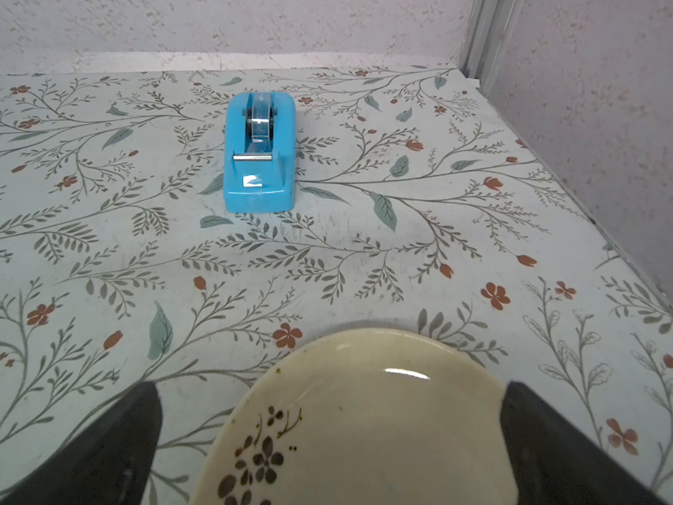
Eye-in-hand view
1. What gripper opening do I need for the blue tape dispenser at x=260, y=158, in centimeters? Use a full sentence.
The blue tape dispenser at x=260, y=158 is roughly 5.2cm across.
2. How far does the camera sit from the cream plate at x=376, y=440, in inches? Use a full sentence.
Measured from the camera, the cream plate at x=376, y=440 is 6.3in away.
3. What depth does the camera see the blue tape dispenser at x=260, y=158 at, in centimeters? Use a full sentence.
The camera is separated from the blue tape dispenser at x=260, y=158 by 23.6cm.
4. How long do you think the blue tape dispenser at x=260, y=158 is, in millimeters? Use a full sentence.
A ruler laid along the blue tape dispenser at x=260, y=158 would read about 89mm.
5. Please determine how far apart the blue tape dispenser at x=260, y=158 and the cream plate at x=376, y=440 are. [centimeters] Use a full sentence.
The distance of the blue tape dispenser at x=260, y=158 from the cream plate at x=376, y=440 is about 16.5cm.
